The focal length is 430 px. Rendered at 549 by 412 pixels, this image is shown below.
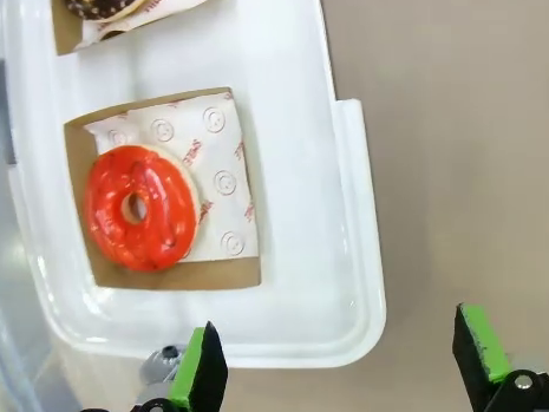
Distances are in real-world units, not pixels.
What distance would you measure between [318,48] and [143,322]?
256 mm

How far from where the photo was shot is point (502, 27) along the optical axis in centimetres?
23.7

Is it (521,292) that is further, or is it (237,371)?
(237,371)

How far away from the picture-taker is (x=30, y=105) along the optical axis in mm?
336

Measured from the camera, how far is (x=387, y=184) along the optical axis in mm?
281

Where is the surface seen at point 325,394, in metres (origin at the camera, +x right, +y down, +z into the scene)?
(0.041, 0.157, 0.331)

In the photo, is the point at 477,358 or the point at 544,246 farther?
the point at 544,246

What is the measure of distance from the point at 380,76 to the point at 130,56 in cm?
18.5

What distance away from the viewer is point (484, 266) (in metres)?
0.276

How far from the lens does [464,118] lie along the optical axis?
25.8 cm

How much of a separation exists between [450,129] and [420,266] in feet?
0.320

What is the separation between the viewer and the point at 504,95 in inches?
9.74

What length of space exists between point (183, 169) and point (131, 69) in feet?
0.297

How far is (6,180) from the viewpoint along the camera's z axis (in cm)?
34.6

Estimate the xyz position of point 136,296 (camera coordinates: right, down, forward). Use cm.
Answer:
(-11.6, 7.6, 34.1)

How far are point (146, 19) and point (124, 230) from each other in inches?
6.01

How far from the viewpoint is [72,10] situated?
10.67 inches

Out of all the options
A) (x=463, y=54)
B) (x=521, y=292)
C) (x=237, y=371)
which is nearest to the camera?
(x=463, y=54)

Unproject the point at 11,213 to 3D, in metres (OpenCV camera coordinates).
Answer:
(-0.248, 0.007, 0.351)

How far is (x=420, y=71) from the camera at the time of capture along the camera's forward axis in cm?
25.9

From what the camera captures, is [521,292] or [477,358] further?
[521,292]

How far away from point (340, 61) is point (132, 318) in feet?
0.866

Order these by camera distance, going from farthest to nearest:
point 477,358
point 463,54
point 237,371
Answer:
1. point 237,371
2. point 463,54
3. point 477,358
